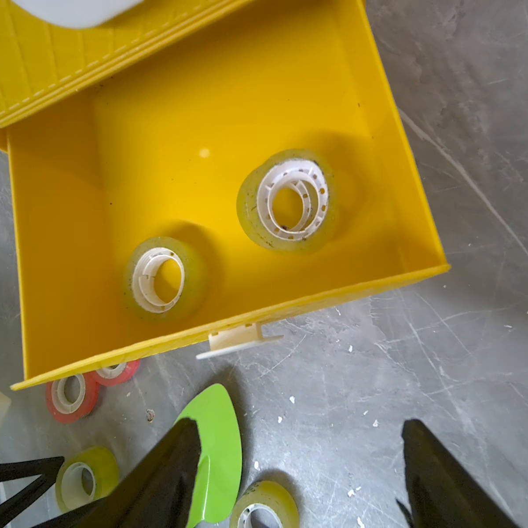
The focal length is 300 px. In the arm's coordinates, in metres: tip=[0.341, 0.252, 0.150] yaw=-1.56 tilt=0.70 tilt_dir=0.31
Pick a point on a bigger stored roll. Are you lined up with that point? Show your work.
Bigger stored roll: pixel (251, 214)
Going straight down, the gripper lands at: (339, 373)
Error right in the image: about -0.036 m
Error up in the image: about 0.088 m
Image right, in the arm's axes = (cos(yaw), sin(yaw)) = (cos(-1.56), sin(-1.56)) = (0.011, -1.000)
Image up, in the arm's axes = (-sin(yaw), cos(yaw)) = (1.000, 0.011)
Move = error right * image right + error up * image up = -0.036 * (0.011, -1.000) + 0.088 * (1.000, 0.011) = (0.088, 0.037) m
Goal = tip + move = (0.341, 0.252) + (0.088, 0.037) = (0.429, 0.289) m
Length of the move = sqrt(0.088^2 + 0.037^2) = 0.095 m
Lined up (within 0.02 m)? 0.095 >= 0.02, so no
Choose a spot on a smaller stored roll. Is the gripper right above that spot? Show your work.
Smaller stored roll: pixel (198, 273)
Going straight down, the gripper lands at: (339, 373)
Error right in the image: about -0.073 m
Error up in the image: about 0.061 m
Image right, in the arm's axes = (cos(yaw), sin(yaw)) = (cos(-1.56), sin(-1.56)) = (0.011, -1.000)
Image up, in the arm's axes = (-sin(yaw), cos(yaw)) = (1.000, 0.011)
Move = error right * image right + error up * image up = -0.073 * (0.011, -1.000) + 0.061 * (1.000, 0.011) = (0.060, 0.074) m
Goal = tip + move = (0.341, 0.252) + (0.060, 0.074) = (0.401, 0.326) m
Length of the move = sqrt(0.060^2 + 0.074^2) = 0.095 m
Lined up (within 0.02 m)? 0.095 >= 0.02, so no
